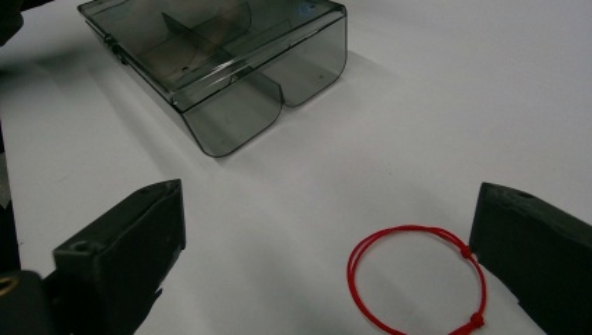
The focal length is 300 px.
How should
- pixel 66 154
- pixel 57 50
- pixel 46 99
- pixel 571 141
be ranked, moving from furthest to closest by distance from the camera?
pixel 57 50, pixel 46 99, pixel 66 154, pixel 571 141

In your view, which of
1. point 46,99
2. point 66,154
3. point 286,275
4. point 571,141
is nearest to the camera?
point 286,275

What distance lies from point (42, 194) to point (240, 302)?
0.511ft

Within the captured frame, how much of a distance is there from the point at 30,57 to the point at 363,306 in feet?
1.367

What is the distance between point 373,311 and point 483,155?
105 mm

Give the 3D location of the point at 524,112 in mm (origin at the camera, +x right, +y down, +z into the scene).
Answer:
(137, -33, 181)

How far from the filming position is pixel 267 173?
0.586ft

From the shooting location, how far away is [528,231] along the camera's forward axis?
0.067 meters

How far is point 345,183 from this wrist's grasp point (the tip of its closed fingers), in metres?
0.057

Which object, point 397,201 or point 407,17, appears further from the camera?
point 407,17

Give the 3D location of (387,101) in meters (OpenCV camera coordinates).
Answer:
(0.062, -0.045, 0.204)

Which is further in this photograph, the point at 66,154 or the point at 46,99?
the point at 46,99

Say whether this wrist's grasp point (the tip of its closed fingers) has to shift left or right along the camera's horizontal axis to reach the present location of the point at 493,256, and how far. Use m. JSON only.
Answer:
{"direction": "right", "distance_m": 0.041}

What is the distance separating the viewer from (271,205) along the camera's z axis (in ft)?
0.539

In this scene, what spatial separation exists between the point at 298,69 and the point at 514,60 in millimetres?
155

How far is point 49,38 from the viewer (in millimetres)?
359

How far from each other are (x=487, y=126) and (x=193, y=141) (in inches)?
7.27

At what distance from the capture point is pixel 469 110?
188mm

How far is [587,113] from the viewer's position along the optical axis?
0.173 meters

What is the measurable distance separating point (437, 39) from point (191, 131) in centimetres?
20.3

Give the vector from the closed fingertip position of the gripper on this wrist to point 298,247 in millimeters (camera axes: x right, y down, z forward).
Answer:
(-8, 32, 35)

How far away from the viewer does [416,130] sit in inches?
7.22

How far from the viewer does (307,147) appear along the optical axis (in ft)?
0.614

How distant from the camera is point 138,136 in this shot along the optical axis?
0.714ft

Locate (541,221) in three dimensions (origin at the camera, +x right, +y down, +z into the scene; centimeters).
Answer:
(5.2, 1.1, 6.4)

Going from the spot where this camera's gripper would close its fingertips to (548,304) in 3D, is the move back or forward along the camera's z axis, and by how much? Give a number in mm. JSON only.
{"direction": "back", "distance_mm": 46}
